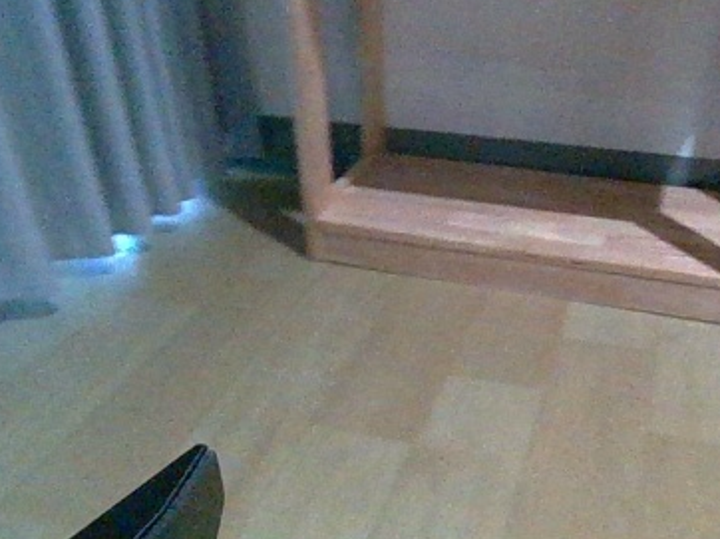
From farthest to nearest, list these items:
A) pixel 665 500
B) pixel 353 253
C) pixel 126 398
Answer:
pixel 353 253 > pixel 126 398 > pixel 665 500

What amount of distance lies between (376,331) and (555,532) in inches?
15.62

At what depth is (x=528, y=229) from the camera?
1.144 meters

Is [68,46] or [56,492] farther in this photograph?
[68,46]

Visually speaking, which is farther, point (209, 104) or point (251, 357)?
point (209, 104)

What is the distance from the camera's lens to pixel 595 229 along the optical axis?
113.7cm

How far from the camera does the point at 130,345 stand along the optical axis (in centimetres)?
105.0

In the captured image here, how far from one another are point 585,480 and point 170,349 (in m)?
0.543

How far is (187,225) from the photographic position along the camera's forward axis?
1362 millimetres

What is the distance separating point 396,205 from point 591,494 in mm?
594

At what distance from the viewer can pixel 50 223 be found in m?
1.171

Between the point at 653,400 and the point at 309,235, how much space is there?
1.863 feet

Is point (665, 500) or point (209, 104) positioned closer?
point (665, 500)

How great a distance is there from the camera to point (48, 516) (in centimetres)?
78.6

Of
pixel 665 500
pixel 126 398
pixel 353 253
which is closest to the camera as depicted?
pixel 665 500

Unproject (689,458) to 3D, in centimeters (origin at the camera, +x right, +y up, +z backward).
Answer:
(34.9, -20.1, -79.8)

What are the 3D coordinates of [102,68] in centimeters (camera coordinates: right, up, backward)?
(-34.6, 27.2, -114.8)

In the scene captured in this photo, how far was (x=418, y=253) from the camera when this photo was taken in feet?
3.779

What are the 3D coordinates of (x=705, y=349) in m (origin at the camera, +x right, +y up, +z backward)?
(0.443, -0.101, -0.971)

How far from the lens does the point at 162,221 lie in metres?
1.362

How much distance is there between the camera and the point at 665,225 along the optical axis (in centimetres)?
114.5

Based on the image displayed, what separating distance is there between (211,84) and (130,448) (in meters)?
0.757

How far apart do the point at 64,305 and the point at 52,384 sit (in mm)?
195
